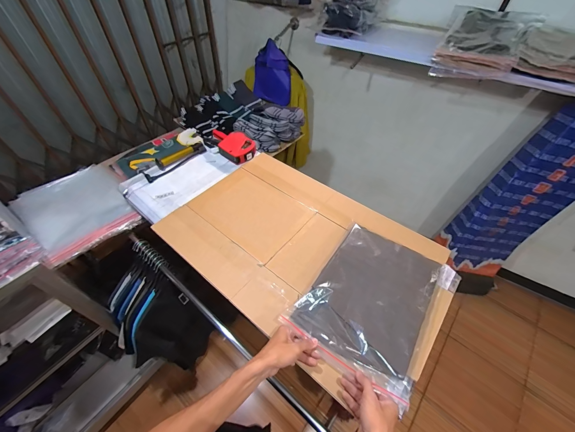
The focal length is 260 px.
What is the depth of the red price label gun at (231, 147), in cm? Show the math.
Opposite edges: (212, 130), (252, 158)
Real span ≈ 20.0 cm
Span in pixels = sqrt((252 - 212)^2 + (158 - 130)^2) = 49 px
Distance from the camera = focal length * real span / span in pixels = 260 * 20.0 / 49 = 106.1 cm
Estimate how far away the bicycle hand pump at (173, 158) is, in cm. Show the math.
Opposite edges: (144, 176), (202, 143)
Real span ≈ 25.8 cm
Span in pixels = sqrt((202 - 144)^2 + (176 - 143)^2) = 67 px
Distance from the camera = focal length * real span / span in pixels = 260 * 25.8 / 67 = 100.1 cm
